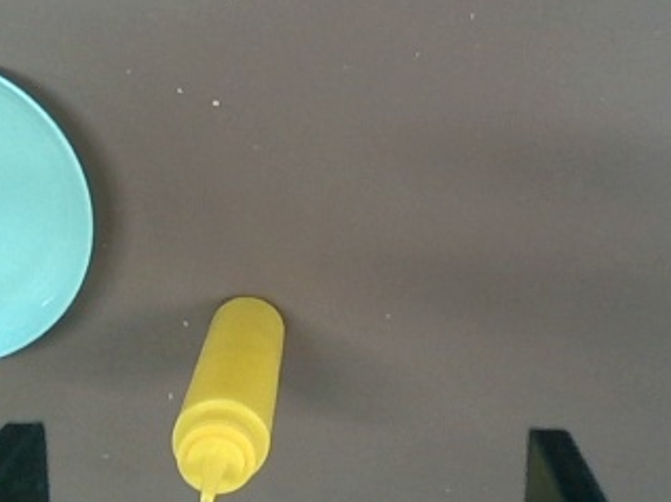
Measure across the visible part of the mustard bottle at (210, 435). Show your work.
Real span ≈ 4.9 cm
Opposite edges: (176, 423), (266, 455)
Span in the image = √((266 − 176)² + (455 − 423)²) = 96 px
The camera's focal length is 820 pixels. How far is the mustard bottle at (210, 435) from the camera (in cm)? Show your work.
Depth = focal length × real span ÷ span in the image = 820 × 4.9 ÷ 96 = 41.9 cm
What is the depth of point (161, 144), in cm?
50.6
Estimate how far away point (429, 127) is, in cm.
50.6
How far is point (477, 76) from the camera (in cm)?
50.0
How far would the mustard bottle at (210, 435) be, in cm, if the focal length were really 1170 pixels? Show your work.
Depth = focal length × real span ÷ span in the image = 1170 × 4.9 ÷ 96 = 59.7 cm
